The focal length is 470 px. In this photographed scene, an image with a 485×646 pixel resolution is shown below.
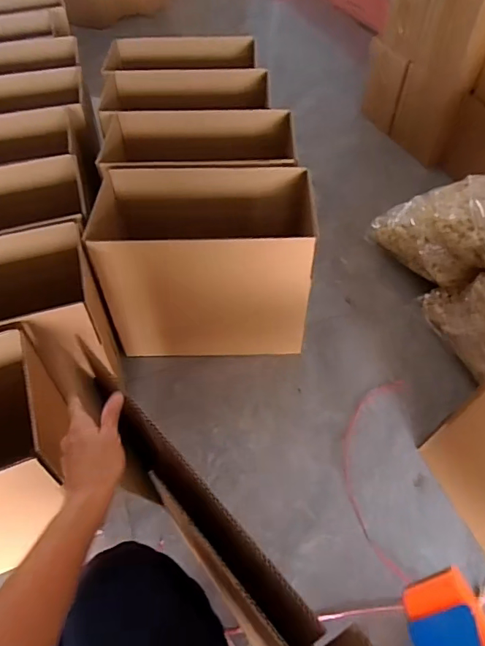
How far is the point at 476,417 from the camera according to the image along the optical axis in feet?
2.773

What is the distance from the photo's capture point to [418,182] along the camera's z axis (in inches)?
56.82

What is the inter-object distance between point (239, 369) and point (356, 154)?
1.019 m

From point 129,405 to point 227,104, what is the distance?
96.9cm

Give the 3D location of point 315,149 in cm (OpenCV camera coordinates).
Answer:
(27.4, -64.9, 176.6)

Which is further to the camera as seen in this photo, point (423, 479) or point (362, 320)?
point (362, 320)

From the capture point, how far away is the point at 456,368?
1024 millimetres

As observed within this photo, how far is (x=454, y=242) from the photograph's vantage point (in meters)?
1.026

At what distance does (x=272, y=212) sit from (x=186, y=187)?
193 mm

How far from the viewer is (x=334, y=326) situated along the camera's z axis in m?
1.162

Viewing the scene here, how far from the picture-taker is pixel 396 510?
35.11 inches

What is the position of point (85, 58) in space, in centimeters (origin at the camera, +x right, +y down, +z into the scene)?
(-73.8, -124.3, 220.6)

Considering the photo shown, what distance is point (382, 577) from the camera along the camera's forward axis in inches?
31.48

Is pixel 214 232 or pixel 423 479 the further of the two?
pixel 214 232

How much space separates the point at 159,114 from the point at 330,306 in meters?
0.622

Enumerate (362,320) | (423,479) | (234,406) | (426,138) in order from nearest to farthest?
(423,479), (234,406), (362,320), (426,138)

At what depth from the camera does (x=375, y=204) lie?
1.434 m

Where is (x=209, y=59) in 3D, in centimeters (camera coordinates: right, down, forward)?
(-9.0, -72.6, 129.8)

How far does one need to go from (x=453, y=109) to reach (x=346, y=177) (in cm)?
35.7

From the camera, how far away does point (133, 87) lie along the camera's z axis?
1.208 metres

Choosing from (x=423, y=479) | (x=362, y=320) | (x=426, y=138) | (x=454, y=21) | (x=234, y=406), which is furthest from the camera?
(x=426, y=138)

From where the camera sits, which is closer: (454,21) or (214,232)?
(214,232)

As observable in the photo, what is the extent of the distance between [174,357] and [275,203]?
41.0 centimetres
